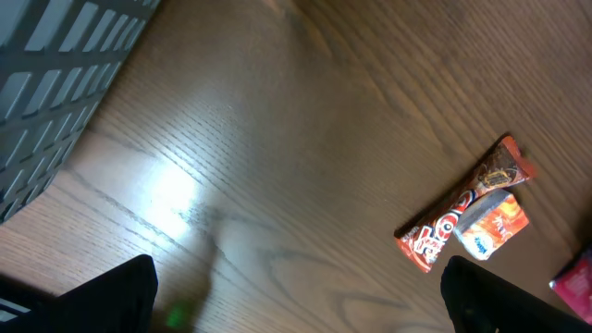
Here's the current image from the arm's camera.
Question: What's the difference between how far pixel <69, 225> is and how far pixel <105, 26> is from the camera?
Answer: Pixel <69, 225> is farther by 12.5 centimeters.

Question: Say whether pixel <72, 92> is located less than 9 centimeters from the camera that shot this. True or false?
Answer: false

Question: pixel <419, 302> further than 74 centimeters from cam
True or false?
Answer: false

